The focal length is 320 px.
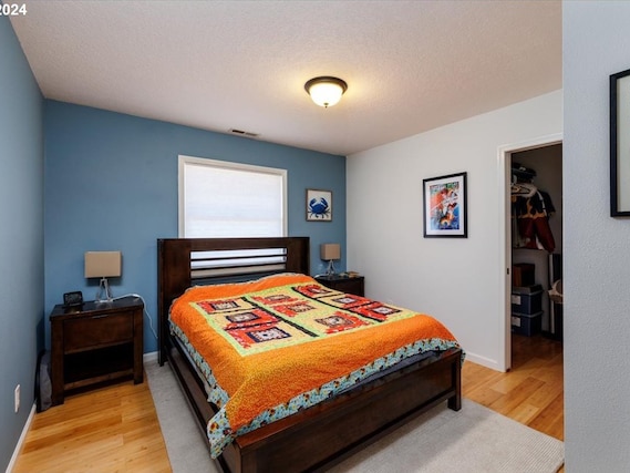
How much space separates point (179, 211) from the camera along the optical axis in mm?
3535

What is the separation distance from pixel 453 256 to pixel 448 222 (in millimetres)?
382

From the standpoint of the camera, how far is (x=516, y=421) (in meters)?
2.19

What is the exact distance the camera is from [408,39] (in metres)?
1.94

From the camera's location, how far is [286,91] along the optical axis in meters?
2.67

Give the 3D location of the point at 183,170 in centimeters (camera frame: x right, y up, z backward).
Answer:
(-144, 73, -355)

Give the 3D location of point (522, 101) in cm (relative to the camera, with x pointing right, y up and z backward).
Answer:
(191, 124, -280)

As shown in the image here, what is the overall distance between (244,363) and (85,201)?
2.51 m

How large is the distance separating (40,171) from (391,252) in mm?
3678

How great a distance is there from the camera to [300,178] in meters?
4.42

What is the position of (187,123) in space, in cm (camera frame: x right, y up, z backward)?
(-137, 123, -349)

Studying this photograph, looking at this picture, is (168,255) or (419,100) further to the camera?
(168,255)

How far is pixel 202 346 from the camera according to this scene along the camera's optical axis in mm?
2114

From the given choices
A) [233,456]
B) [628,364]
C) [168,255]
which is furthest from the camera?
[168,255]

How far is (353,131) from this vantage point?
12.1 ft

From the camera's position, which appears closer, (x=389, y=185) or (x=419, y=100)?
(x=419, y=100)

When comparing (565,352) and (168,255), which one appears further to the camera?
(168,255)

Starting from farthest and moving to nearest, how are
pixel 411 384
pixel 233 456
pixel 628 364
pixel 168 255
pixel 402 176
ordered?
pixel 402 176 → pixel 168 255 → pixel 411 384 → pixel 233 456 → pixel 628 364

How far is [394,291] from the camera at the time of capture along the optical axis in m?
4.09

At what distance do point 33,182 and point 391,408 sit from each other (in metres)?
3.10

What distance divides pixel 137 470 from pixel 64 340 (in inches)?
52.6

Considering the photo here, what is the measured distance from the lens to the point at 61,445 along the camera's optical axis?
82.1 inches

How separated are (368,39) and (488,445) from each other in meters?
2.68
